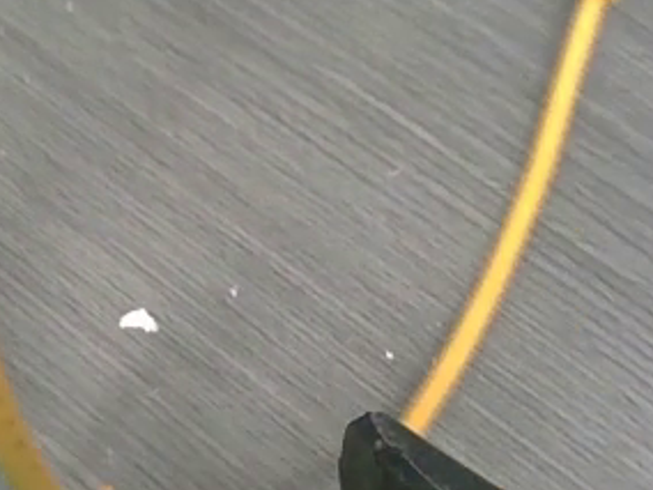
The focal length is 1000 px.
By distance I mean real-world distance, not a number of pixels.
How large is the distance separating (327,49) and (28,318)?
0.377 feet

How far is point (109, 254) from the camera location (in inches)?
10.71

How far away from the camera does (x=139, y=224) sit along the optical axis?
0.275 metres

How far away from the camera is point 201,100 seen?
0.287m

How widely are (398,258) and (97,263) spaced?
0.271 ft

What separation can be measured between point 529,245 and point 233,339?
84 mm

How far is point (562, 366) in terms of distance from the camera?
27.6 centimetres

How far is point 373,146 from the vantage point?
11.34 inches

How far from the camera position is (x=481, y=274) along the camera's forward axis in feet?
0.921

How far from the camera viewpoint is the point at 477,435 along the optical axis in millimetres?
269

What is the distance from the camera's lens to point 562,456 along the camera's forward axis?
27.0cm

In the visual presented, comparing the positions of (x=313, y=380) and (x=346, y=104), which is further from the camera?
(x=346, y=104)

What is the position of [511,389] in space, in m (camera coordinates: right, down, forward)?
(0.047, 0.039, 0.273)

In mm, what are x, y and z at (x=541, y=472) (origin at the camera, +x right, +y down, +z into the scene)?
(54, 59, 268)

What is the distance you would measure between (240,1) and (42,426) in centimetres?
13.6

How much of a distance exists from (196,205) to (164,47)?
4.9 centimetres

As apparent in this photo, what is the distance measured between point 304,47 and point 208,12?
0.030 m

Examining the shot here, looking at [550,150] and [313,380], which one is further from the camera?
[550,150]

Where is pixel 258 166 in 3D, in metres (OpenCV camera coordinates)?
(-0.020, -0.022, 0.283)

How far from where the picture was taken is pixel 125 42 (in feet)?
0.950
